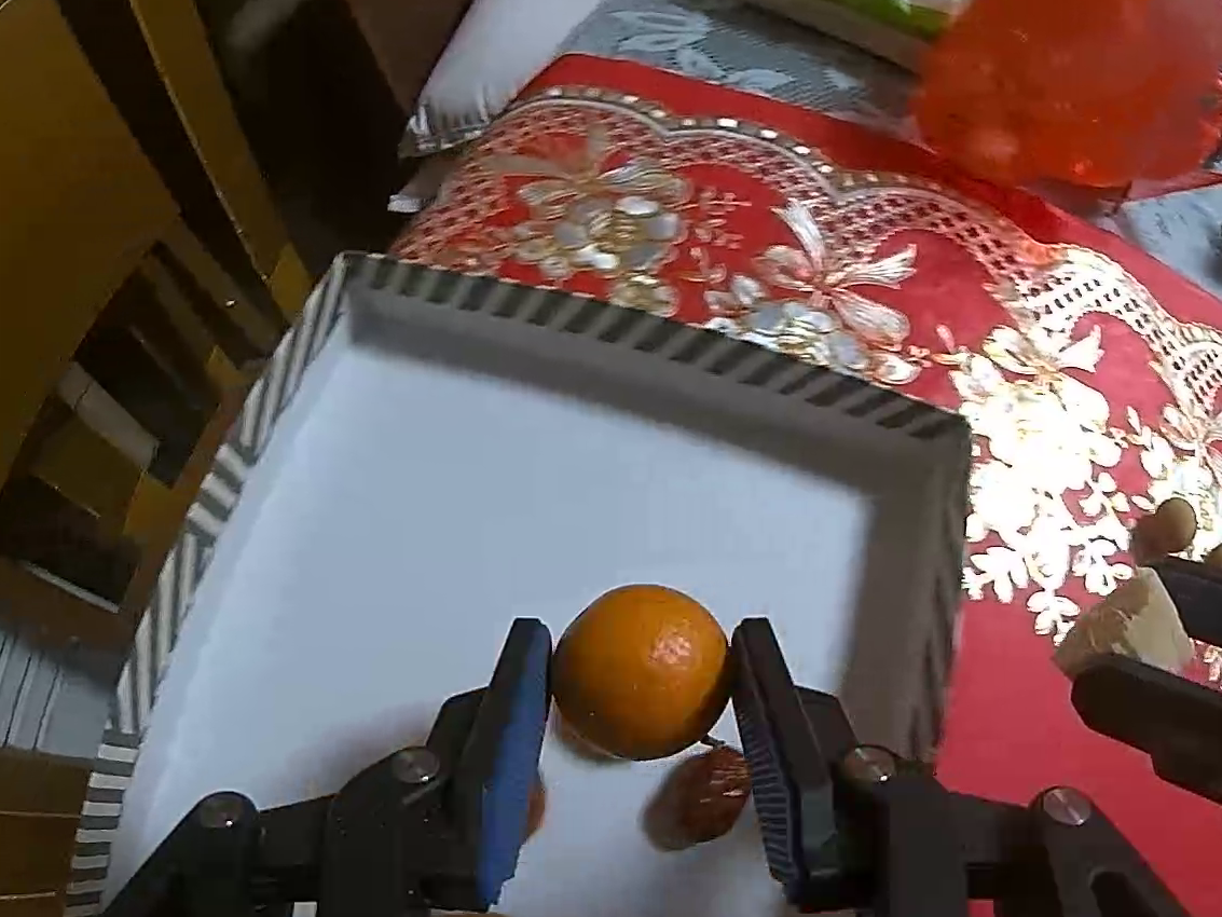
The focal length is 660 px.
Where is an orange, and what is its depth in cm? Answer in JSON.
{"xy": [639, 667], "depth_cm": 10.5}
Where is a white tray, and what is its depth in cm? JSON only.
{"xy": [483, 453], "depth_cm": 21.6}
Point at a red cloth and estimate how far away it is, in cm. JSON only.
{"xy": [1112, 389], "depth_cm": 25.2}
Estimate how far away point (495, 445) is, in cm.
21.8
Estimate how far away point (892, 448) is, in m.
0.212
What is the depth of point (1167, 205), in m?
0.345
